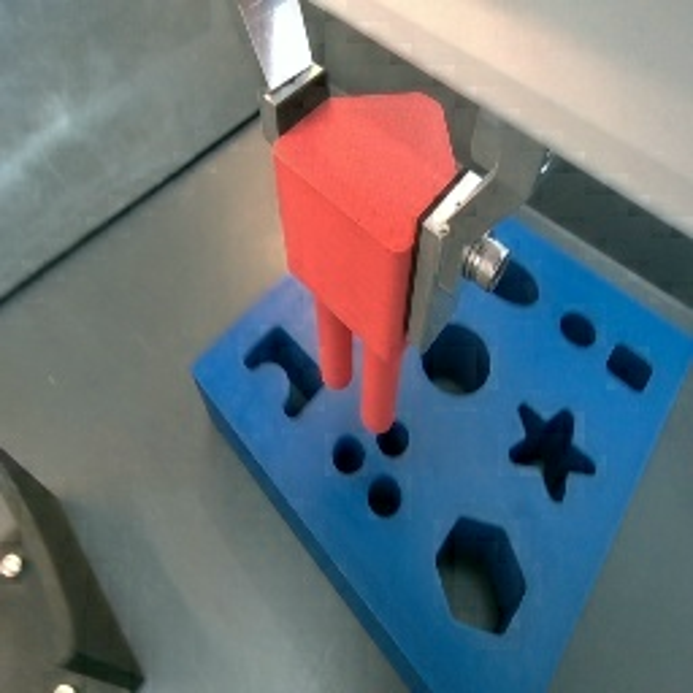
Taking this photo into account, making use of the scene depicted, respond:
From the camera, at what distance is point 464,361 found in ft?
0.956

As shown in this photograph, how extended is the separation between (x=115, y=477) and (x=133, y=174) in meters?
0.240

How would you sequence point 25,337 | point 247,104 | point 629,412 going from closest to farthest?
point 629,412
point 25,337
point 247,104

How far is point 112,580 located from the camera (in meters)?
0.258

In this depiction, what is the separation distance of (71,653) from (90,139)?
35.6 centimetres

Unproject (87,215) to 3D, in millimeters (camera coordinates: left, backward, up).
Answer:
(238, -397, 93)

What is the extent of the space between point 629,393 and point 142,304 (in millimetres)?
361

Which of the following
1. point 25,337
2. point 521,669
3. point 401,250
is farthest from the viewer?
point 25,337

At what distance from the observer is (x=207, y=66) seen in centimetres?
45.6

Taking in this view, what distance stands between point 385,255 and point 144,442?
9.88 inches

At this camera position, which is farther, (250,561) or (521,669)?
(250,561)

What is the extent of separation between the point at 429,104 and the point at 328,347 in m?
0.081

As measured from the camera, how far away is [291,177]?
0.126 m

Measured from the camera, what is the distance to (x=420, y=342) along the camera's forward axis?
0.421 ft

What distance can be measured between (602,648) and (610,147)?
243 mm

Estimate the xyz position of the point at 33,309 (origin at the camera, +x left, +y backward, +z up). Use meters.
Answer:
(0.264, -0.363, 0.024)

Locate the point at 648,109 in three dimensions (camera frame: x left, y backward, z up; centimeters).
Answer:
(-4.6, -6.2, 2.6)

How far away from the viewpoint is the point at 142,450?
0.976ft

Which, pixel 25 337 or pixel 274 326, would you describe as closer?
pixel 274 326

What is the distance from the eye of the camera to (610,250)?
14.03 inches

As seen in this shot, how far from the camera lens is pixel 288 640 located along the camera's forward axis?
239 millimetres

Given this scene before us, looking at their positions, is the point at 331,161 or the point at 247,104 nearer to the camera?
the point at 331,161

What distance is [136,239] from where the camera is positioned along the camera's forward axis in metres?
0.399
